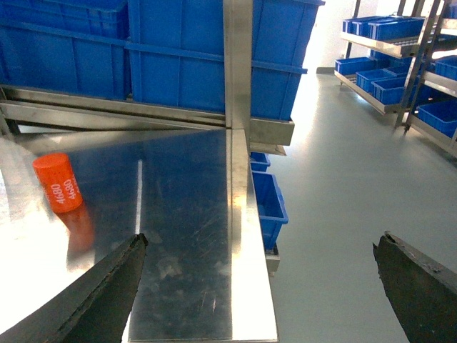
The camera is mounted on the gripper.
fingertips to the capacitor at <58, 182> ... 427 mm
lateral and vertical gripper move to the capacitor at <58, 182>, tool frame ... left: 278 mm, down: 152 mm
